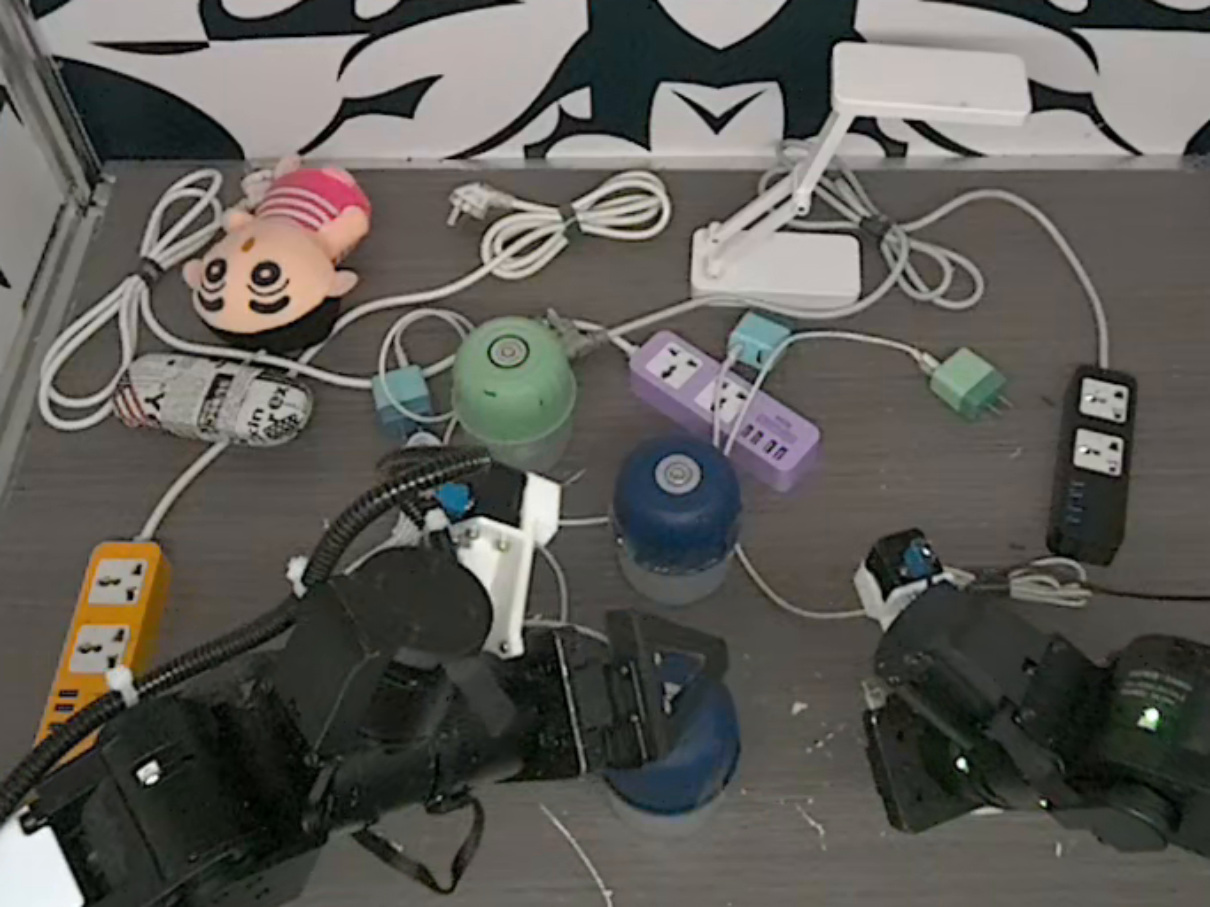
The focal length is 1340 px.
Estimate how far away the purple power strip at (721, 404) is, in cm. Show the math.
Actual size: about 18.1 cm
Edges: (628, 339), (814, 470)
Size in pixels = sqrt((814 - 628)^2 + (470 - 339)^2) = 228 px
Distance = focal length * actual size / size in pixels = 1340 * 18.1 / 228 = 106.4 cm
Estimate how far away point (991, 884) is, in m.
0.839
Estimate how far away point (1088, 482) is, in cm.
98.5
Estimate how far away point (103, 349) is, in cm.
107.1
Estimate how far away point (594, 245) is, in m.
1.160
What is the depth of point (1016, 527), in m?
1.000
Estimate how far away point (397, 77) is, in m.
1.179
